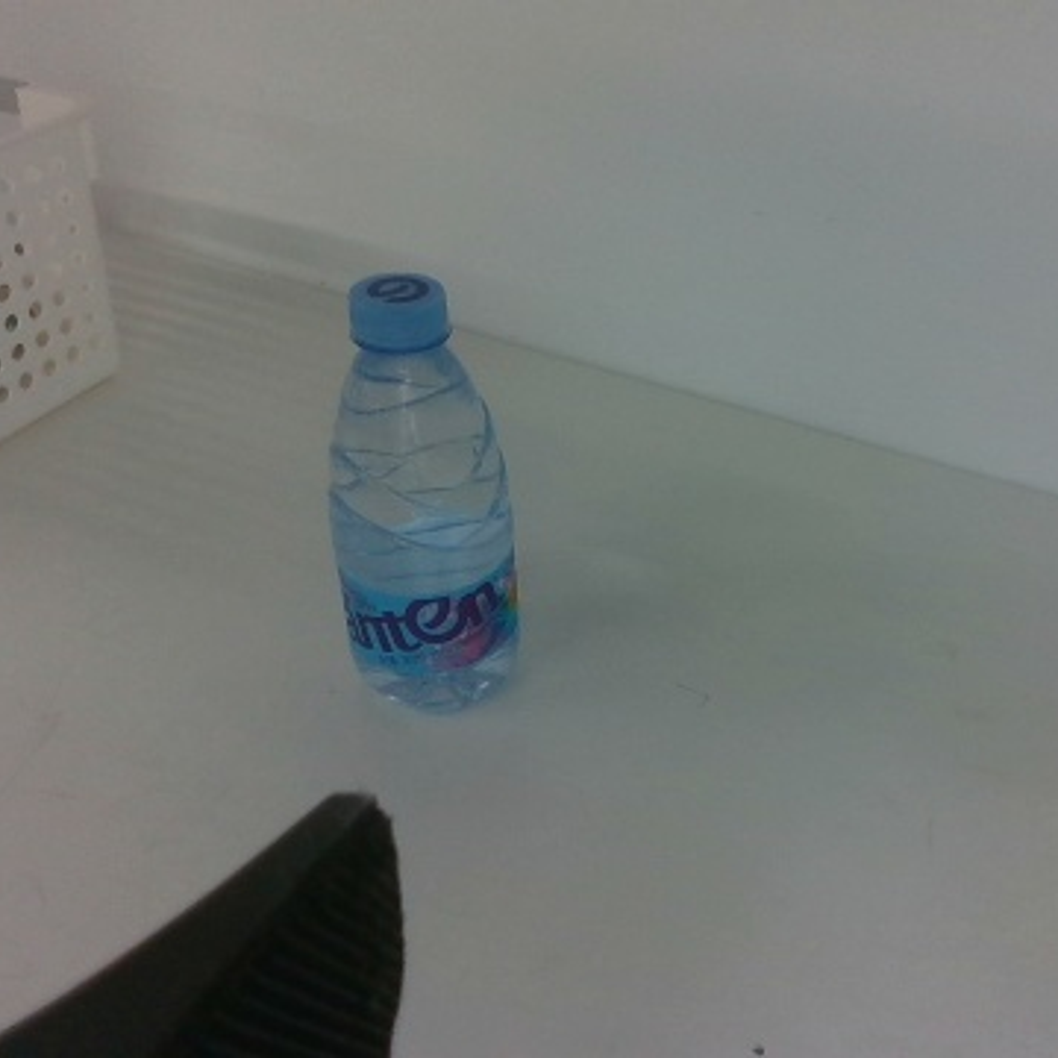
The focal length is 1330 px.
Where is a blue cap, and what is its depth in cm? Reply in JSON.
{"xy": [398, 304], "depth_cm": 42.7}
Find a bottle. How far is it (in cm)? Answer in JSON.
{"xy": [418, 471], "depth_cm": 44.9}
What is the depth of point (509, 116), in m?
0.683
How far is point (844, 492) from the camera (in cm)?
63.7
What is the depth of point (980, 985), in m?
0.415
